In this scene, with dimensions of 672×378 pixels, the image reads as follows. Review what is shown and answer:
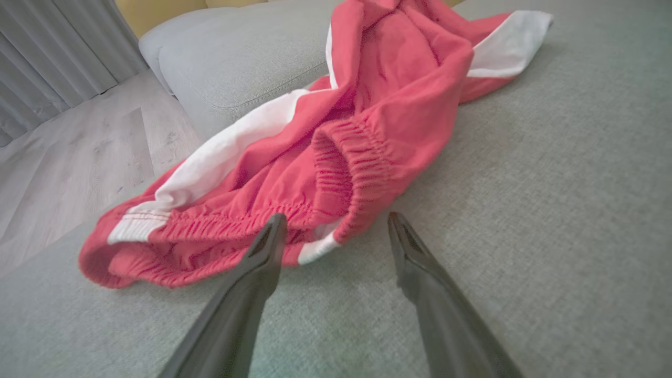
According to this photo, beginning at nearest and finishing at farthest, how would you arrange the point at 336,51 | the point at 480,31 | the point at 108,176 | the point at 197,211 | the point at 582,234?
the point at 582,234, the point at 197,211, the point at 336,51, the point at 480,31, the point at 108,176

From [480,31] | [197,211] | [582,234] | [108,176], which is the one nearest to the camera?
[582,234]

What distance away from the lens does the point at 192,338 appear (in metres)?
0.06

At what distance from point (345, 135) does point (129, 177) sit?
51.00 inches

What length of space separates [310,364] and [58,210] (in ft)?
4.94

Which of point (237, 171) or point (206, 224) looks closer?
point (206, 224)

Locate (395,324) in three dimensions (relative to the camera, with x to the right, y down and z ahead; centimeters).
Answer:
(2.1, 4.4, 9.1)

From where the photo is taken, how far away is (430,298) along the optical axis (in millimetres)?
71

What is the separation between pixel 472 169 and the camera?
128 mm

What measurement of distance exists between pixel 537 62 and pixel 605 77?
0.04 metres

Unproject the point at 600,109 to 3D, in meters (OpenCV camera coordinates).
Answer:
(0.145, -0.050, 0.133)

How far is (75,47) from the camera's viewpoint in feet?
7.27

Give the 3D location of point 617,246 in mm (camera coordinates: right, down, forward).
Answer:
(102, 17, 87)

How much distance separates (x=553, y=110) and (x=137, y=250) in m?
0.23

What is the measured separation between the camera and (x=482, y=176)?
12.3cm

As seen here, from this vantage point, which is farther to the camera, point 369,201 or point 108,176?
point 108,176

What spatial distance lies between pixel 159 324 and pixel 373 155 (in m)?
0.12

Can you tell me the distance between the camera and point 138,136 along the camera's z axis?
1360mm

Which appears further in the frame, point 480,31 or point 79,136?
point 79,136

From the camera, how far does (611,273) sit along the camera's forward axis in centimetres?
8.3

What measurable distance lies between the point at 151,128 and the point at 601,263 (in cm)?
175.7

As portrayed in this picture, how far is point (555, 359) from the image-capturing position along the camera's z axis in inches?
2.87

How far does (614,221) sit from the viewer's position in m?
0.09
